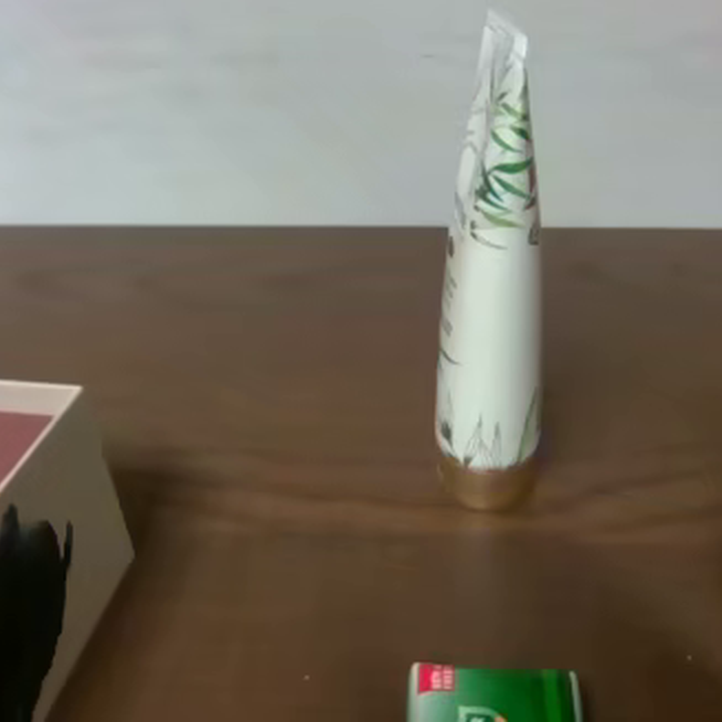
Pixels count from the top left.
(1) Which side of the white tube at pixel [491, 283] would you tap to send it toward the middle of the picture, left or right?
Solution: Right.
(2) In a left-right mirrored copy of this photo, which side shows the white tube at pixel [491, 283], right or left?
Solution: Left.
